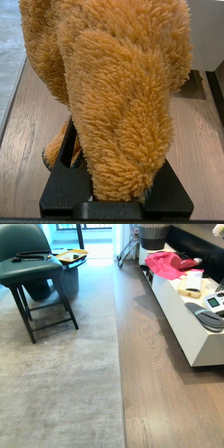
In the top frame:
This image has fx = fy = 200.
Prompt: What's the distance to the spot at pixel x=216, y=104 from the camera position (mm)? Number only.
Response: 965

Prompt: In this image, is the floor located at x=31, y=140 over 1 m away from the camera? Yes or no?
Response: no

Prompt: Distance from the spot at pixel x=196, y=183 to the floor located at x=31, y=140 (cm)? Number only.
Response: 63.0

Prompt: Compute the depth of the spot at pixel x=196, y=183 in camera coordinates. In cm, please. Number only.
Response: 76.6

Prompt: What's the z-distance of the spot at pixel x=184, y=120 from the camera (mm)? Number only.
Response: 902

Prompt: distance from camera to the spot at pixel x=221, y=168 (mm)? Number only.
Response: 821

